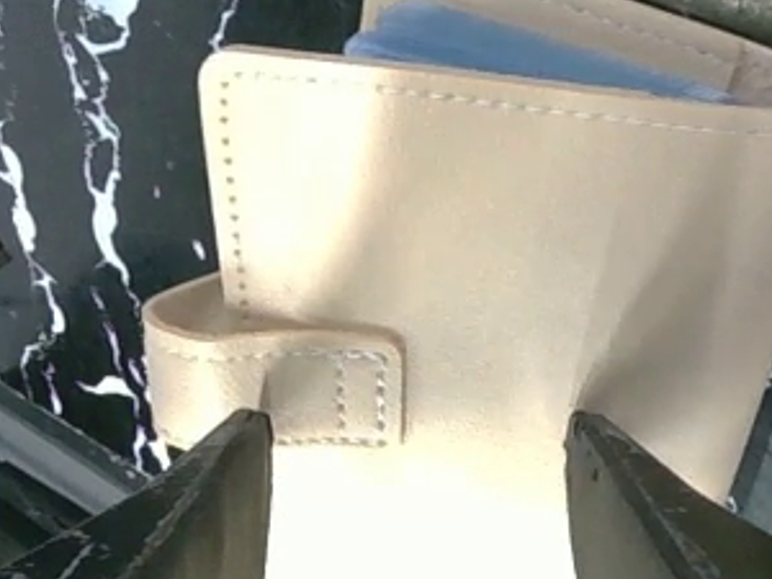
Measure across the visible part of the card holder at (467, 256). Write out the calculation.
Physical size ≈ 8.1 cm
Edge pixels: (217, 225), (758, 401)
Size in pixels = sqrt((758 - 217)^2 + (401 - 225)^2) = 569 px
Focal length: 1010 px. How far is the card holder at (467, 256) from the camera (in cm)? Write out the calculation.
Distance = focal length * physical size / size in pixels = 1010 * 8.1 / 569 = 14.4 cm
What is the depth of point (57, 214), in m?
0.241
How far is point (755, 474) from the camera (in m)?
0.158
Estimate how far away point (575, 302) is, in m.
0.135
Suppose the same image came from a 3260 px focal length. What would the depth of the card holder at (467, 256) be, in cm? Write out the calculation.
Distance = focal length * physical size / size in pixels = 3260 * 8.1 / 569 = 46.4 cm
